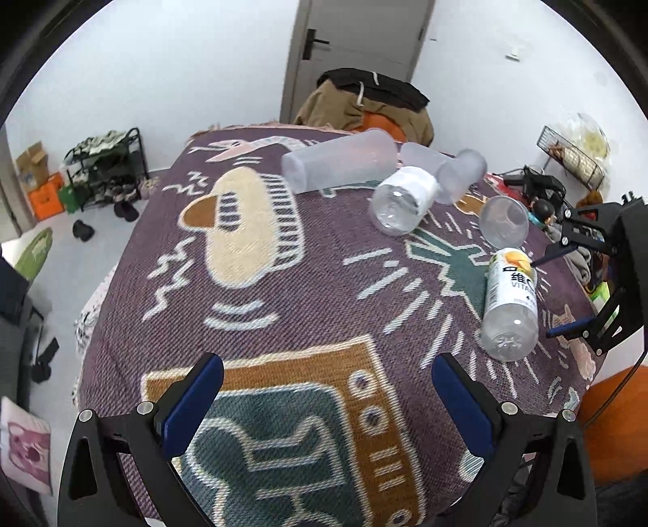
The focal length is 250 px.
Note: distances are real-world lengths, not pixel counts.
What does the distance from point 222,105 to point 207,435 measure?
5.960 ft

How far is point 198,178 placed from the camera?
31.0cm

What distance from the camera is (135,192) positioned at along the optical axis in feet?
4.25

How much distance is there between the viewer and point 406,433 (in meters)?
0.15

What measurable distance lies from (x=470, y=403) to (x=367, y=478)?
0.365ft

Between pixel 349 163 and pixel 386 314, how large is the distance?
0.21 metres

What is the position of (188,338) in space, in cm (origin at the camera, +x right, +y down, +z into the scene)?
(-10.8, 4.5, 17.1)

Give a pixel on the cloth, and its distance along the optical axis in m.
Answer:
(259,308), 0.201 m

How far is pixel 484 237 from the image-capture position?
347mm

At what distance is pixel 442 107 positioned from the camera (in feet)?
3.77

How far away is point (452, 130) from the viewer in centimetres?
112.9

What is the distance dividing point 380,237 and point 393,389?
0.582ft

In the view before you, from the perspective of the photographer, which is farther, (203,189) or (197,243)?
(203,189)

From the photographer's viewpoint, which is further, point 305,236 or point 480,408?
point 305,236

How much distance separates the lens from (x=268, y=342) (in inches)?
7.25

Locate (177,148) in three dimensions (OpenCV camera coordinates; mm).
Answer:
(-1086, -970, 1389)

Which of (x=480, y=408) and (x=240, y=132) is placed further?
(x=240, y=132)

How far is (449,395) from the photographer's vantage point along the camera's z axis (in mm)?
89
